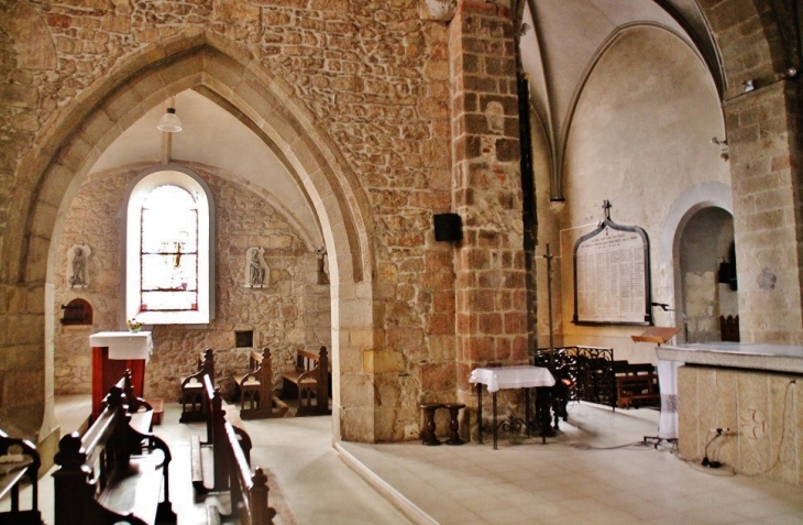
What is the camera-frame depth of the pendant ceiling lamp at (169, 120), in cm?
766.0
